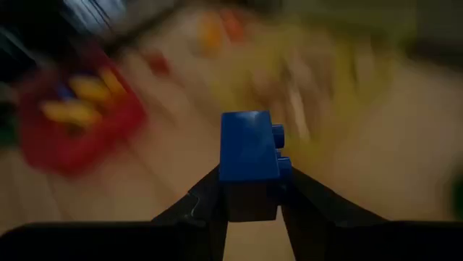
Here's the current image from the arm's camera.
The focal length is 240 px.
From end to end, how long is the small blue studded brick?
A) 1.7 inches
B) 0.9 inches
A)
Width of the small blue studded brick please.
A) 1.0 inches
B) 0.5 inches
A)
